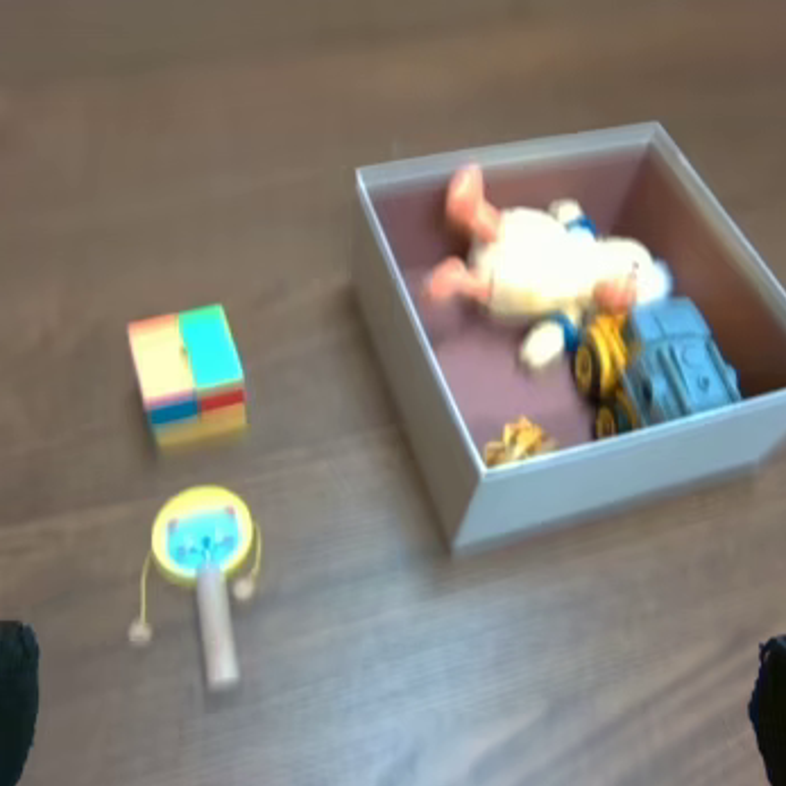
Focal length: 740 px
- Determine whether the cube is wider than 8cm.
- No.
- Please tell me the depth of the cube as seen from the camera. In centimetres, please.
- 36.8cm.
